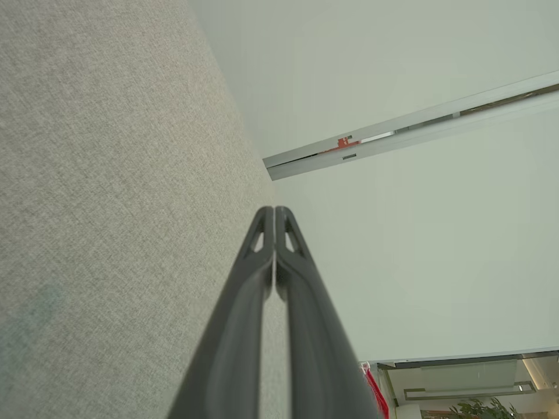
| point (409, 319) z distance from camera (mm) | 1050 |
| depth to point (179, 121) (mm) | 244 |
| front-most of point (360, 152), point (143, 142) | point (143, 142) |
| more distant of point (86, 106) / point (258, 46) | point (258, 46) |
